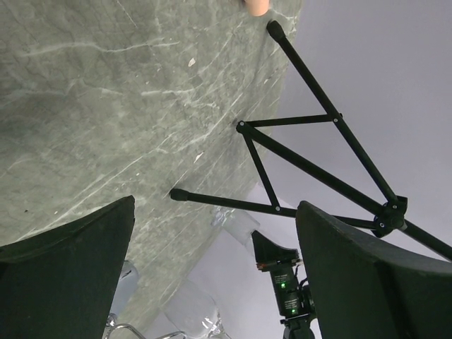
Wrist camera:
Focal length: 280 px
gripper approach offset of the peach-coloured cylinder	234 mm
hand lateral shift for the peach-coloured cylinder	Right by 38 mm
